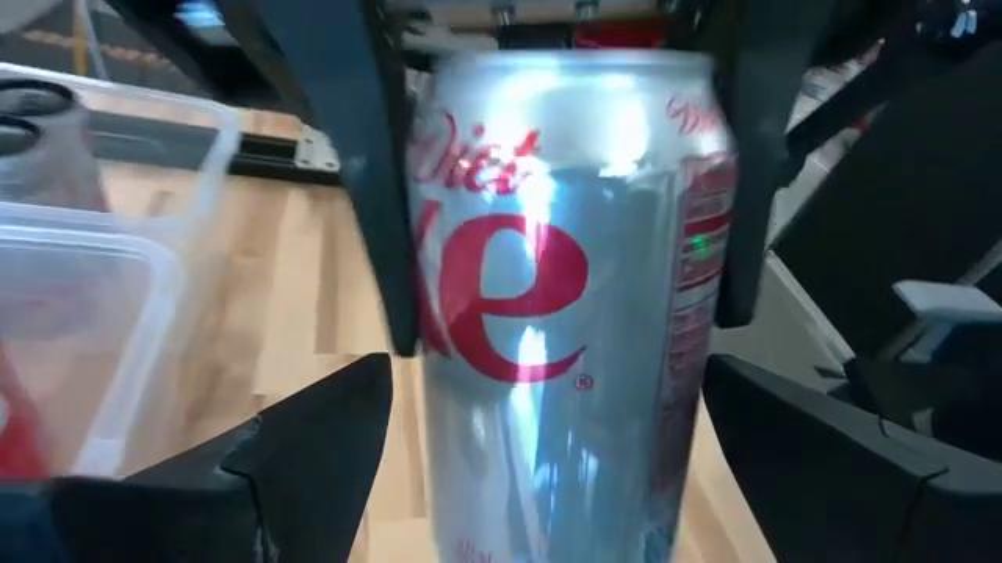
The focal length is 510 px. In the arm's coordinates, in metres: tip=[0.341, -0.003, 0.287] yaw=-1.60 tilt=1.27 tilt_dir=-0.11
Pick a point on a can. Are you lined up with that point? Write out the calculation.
Can: at (564, 282)
Spot straight below the gripper: (552, 374)
Offset right in the image ≈ -0.009 m (measured in the arm's xy plane; from this camera angle, the point appears right of the landing spot)
Offset up in the image ≈ -0.009 m (measured in the arm's xy plane; from this camera angle, the point appears above the landing spot)
Image right, in the arm's axes = (cos(yaw), sin(yaw)) = (cos(-1.60), sin(-1.60)) = (-0.029, -1.000)
Image up, in the arm's axes = (-sin(yaw), cos(yaw)) = (1.000, -0.029)
Move = offset right × image right + offset up × image up = -0.009 × (-0.029, -1.000) + (-0.009) × (1.000, -0.029) = (-0.009, 0.009) m
New position = tip + move = (0.341, -0.003) + (-0.009, 0.009) = (0.332, 0.006) m
Length of the move = √((-0.009)² + 0.009²) = 0.013 m
Lined up (within 0.02 m)? 0.013 < 0.02, so yes
